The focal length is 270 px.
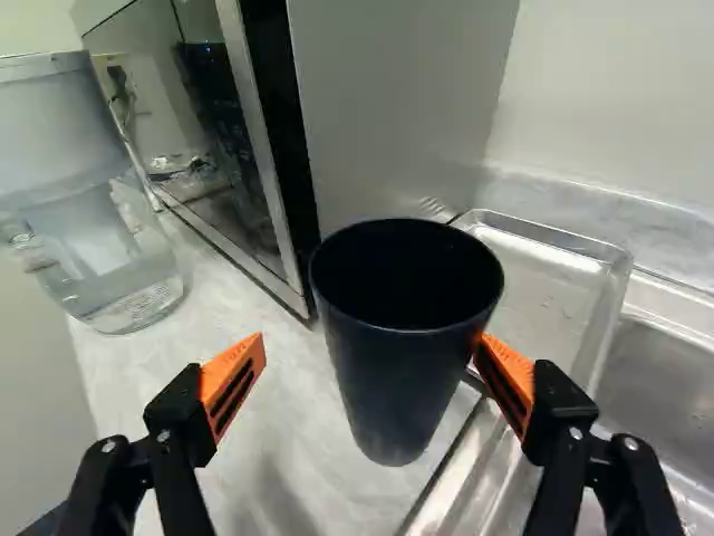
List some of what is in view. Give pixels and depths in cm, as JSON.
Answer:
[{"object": "table", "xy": [297, 401], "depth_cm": 24.5}, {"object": "metal tray", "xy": [552, 275], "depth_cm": 36.2}, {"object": "cup", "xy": [403, 346], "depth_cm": 9.6}]

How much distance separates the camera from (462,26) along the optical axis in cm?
25.4

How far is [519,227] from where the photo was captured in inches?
17.27

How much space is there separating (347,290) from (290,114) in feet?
0.386

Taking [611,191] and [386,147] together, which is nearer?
[386,147]

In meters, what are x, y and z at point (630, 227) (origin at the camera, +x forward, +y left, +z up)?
(0.367, -0.374, 0.077)

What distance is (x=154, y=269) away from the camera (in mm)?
300

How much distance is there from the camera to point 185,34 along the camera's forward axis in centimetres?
17.1

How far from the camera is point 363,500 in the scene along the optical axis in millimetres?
189

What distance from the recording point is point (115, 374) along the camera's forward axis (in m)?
0.273

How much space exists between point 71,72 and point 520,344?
448mm

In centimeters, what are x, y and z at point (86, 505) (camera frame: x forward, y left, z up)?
(8.0, 8.9, -7.1)

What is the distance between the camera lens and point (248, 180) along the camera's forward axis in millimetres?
214

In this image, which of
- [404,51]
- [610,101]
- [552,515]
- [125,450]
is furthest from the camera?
[610,101]

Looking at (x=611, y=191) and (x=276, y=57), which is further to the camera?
(x=611, y=191)

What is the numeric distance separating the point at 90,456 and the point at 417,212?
13.36 inches

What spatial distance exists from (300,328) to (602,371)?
11.55 inches

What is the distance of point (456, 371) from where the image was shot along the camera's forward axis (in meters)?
0.120
